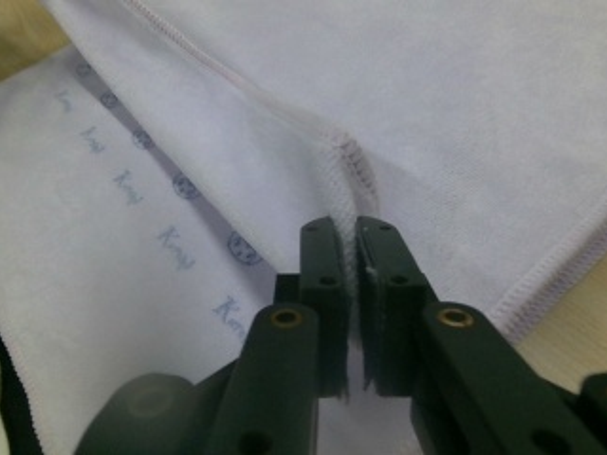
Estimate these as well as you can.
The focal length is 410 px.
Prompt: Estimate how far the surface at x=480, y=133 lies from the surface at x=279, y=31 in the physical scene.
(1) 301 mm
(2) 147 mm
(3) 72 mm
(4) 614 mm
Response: 2

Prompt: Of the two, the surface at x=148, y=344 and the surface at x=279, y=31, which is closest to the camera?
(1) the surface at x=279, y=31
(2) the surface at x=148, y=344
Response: 2

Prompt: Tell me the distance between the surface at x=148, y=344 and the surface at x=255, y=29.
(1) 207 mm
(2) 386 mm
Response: 1

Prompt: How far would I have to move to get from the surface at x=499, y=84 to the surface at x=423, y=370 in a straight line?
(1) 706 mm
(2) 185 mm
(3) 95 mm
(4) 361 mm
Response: 2

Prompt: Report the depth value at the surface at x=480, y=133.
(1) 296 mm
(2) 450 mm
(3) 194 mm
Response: 3

